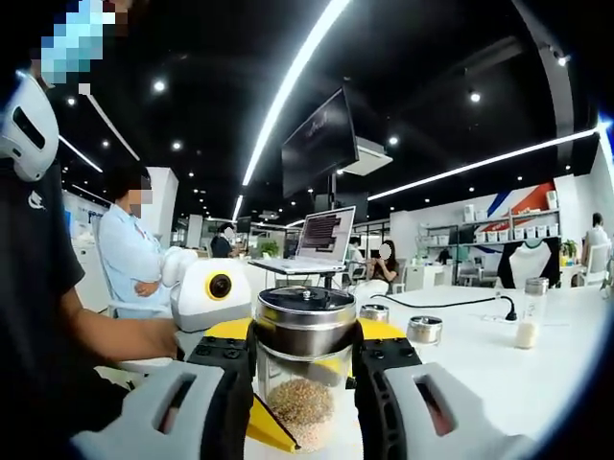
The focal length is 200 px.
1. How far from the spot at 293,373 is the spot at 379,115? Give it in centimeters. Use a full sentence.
distance from the spot at 379,115 to the spot at 293,373 is roughly 328.9cm
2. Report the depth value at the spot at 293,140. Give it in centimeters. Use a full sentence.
In camera coordinates, the spot at 293,140 has a depth of 104.8cm.
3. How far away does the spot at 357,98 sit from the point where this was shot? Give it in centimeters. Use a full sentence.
From the viewpoint of this photo, the spot at 357,98 is 231.8cm away.
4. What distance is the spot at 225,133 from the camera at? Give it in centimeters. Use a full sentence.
The spot at 225,133 sits 331.3cm from the camera.
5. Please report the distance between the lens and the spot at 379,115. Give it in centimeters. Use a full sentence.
The spot at 379,115 has a depth from the camera of 258.2cm.
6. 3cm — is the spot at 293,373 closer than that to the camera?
Nope.
